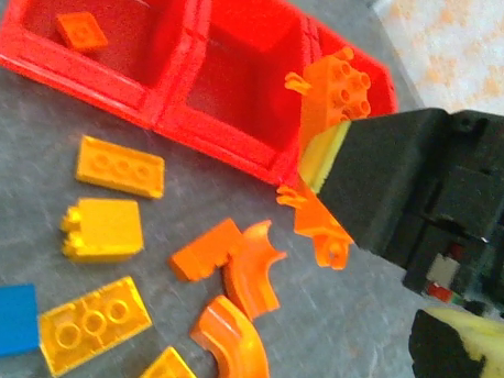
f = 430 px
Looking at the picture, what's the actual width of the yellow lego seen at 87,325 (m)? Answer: approx. 0.03 metres
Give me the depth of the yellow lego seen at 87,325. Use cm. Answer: approx. 24 centimetres
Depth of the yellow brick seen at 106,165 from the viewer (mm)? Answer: approx. 310 millimetres
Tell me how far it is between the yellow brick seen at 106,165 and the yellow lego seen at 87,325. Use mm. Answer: approx. 113 millimetres
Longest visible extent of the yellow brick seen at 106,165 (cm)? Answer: approx. 7 centimetres
